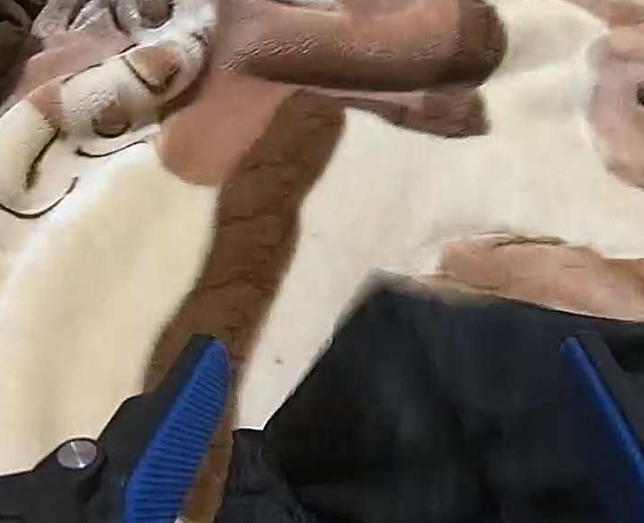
| distance from camera to the spot at (322, 119) | 0.45 metres |
| range to the spot at (418, 192) | 0.40 metres |
| foreground pick, the spot at (639, 226) vs the spot at (495, 5) | the spot at (639, 226) |
| measured depth of the spot at (380, 132) | 0.44 metres |
| depth at the spot at (510, 126) | 0.45 metres |
| camera range to the spot at (323, 235) | 0.38 metres |
| distance the spot at (322, 119) to the spot at (323, 235) | 0.12 metres |
| est. distance the spot at (418, 192) to the spot at (380, 132) | 0.07 metres |
